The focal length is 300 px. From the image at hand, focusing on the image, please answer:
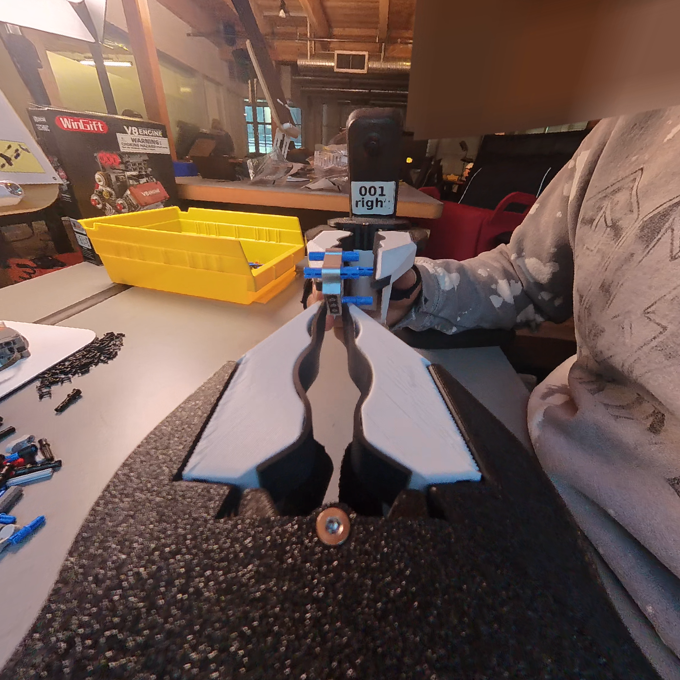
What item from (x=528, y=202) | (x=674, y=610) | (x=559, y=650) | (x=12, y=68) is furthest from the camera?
(x=528, y=202)

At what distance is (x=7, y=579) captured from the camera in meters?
0.16

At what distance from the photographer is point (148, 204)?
615 millimetres

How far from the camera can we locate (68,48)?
3241 mm

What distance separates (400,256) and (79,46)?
5.37 meters

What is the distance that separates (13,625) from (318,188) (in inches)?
30.79

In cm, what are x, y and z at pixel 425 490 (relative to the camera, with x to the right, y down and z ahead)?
(1.8, 3.2, 6.3)

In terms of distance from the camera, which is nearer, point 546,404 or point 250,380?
point 250,380

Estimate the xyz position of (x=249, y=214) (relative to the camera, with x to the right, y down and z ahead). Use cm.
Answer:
(-18.2, -25.2, 59.2)

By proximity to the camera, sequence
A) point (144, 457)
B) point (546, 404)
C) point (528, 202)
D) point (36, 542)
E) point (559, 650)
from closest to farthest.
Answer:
point (559, 650) < point (144, 457) < point (36, 542) < point (546, 404) < point (528, 202)

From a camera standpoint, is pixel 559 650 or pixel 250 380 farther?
pixel 250 380

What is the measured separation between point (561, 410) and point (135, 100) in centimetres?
508.6

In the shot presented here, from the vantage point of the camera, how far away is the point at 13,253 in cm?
159.4

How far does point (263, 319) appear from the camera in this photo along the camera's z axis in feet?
1.42

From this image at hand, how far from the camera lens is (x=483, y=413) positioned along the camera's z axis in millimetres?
80

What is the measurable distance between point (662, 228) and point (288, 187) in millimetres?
782

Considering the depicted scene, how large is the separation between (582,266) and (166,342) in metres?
0.43

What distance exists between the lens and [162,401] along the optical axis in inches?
10.95

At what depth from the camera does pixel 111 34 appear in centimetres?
333.1

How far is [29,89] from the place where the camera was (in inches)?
20.36

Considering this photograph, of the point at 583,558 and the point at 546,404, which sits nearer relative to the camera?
the point at 583,558

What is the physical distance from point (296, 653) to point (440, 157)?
19.866ft

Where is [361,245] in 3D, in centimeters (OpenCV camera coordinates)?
(1.7, -8.1, 25.2)
